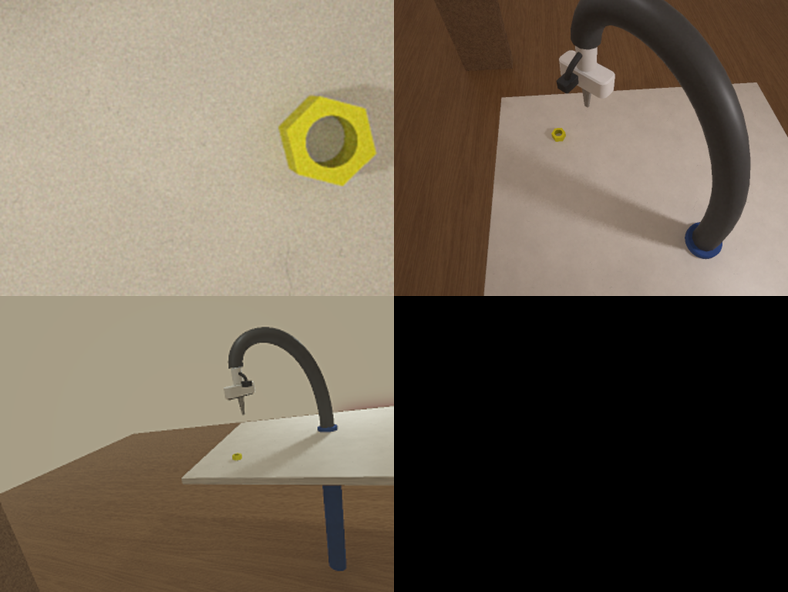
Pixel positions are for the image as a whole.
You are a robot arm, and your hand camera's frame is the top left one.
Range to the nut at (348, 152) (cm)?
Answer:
29.4
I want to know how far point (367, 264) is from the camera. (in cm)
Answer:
31.4
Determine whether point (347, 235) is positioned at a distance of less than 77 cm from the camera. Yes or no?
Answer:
Yes
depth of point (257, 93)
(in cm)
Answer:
30.0
